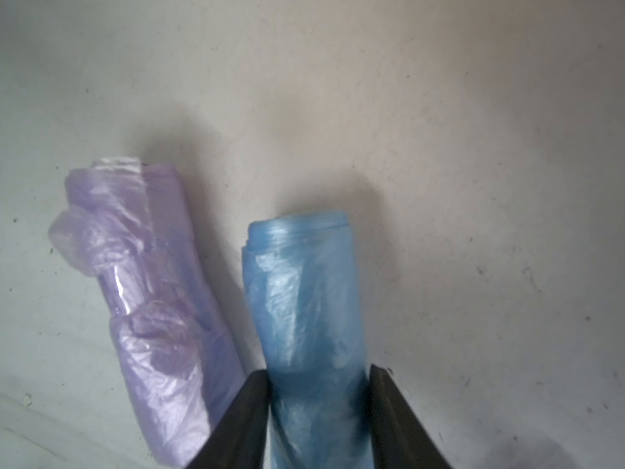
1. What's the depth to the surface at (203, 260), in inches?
4.6 inches
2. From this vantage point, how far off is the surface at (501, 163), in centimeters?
9.6 centimeters
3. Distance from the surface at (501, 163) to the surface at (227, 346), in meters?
0.125 meters
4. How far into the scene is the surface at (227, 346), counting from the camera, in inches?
4.3 inches
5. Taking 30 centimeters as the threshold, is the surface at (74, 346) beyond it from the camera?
no
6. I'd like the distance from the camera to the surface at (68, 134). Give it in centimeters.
12.2 centimeters
